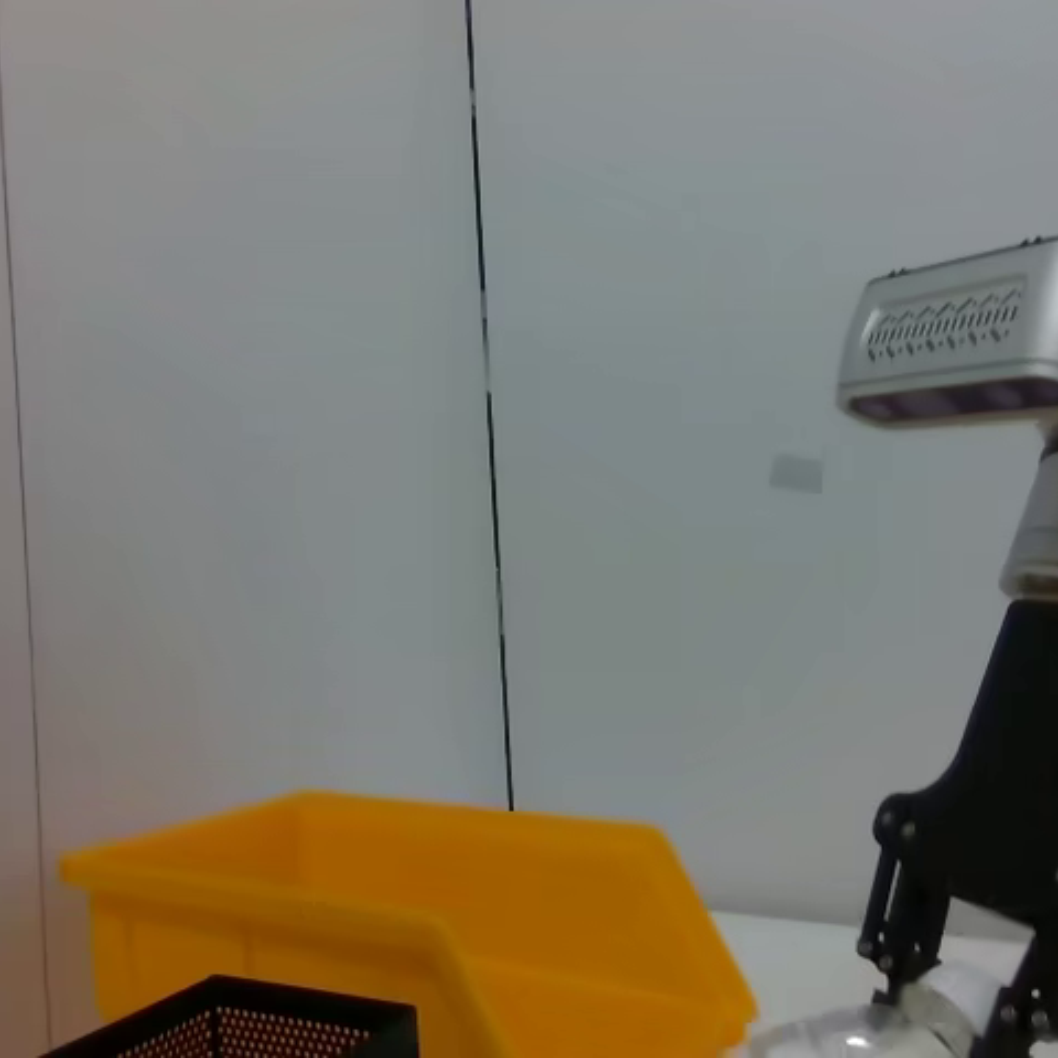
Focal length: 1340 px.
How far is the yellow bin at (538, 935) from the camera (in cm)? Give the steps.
True size ≈ 23.4 cm
Edges: (90, 896), (733, 961)
Apparent size = √((733 − 90)² + (961 − 896)²) = 646 px
Distance = focal length × true size / apparent size = 1340 × 23.4 / 646 = 48.5 cm
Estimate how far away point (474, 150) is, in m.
0.888
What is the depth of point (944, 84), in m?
0.745
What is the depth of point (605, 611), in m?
0.853
